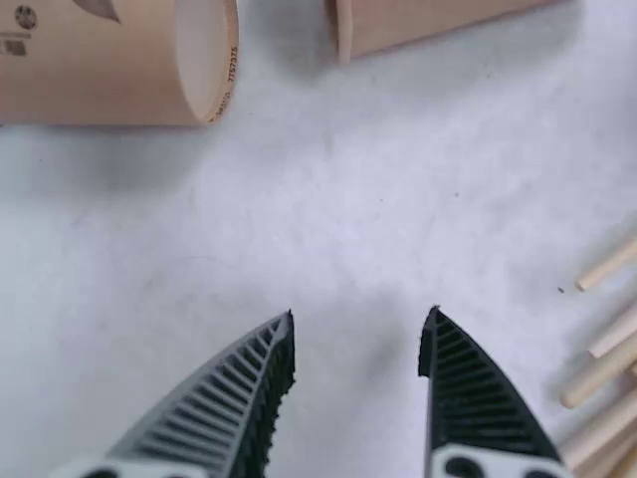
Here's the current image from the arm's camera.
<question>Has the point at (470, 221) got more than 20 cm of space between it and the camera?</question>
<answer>no</answer>
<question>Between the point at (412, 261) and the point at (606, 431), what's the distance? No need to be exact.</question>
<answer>~8 cm</answer>
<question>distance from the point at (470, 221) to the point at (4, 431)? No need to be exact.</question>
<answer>~20 cm</answer>
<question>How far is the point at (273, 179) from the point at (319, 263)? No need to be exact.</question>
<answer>~4 cm</answer>
